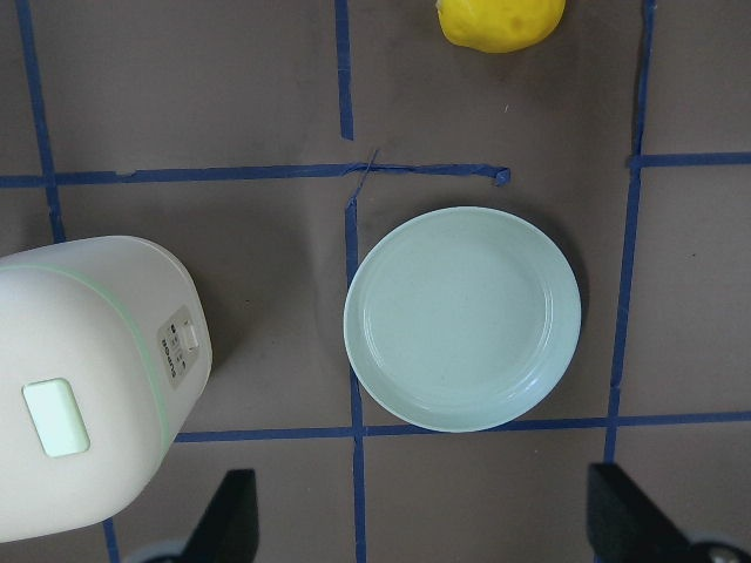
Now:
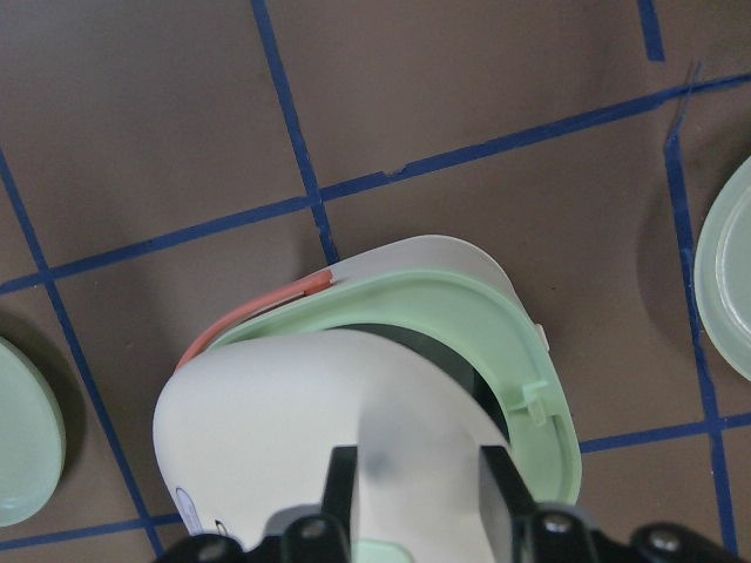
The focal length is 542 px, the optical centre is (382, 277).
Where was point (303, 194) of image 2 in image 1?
[39, 174]
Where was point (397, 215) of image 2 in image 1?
[122, 211]
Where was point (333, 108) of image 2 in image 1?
[78, 107]
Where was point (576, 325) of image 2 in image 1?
[261, 334]
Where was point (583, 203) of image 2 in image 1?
[279, 237]
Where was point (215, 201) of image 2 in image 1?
out of view
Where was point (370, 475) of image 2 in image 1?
out of view
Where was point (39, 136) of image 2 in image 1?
out of view
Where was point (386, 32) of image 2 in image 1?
[134, 55]
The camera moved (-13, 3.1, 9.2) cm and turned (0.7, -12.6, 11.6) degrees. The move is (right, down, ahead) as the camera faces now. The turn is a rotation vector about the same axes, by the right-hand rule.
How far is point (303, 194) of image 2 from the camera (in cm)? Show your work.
Same point in image 1: (39, 174)
Lens distortion: small
With the camera's turn undone = (39, 174) rotated by (-0.7, 12.6, -11.6) degrees = (176, 243)
Shift in x = 176 - 303 = -127 px
Pixels from centre = 176 - 382 = -206 px
Depth = (focal length · move right - pixels from centre · move ahead) / shift = (542 · (-13) - (-206) · 9.2) / (-127) = (-7046 - (-1895.2)) / (-127) = -5150.8 / (-127) = 40.6 cm
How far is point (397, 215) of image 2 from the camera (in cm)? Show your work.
Same point in image 1: (122, 211)
Lens distortion: small
With the camera's turn undone = (122, 211) rotated by (-0.7, 12.6, -11.6) degrees = (250, 260)
Shift in x = 250 - 397 = -147 px
Pixels from centre = 250 - 382 = -132 px
Depth = (focal length · move right - pixels from centre · move ahead) / shift = (542 · (-13) - (-132) · 9.2) / (-147) = (-7046 - (-1214.4)) / (-147) = -5831.6 / (-147) = 39.7 cm
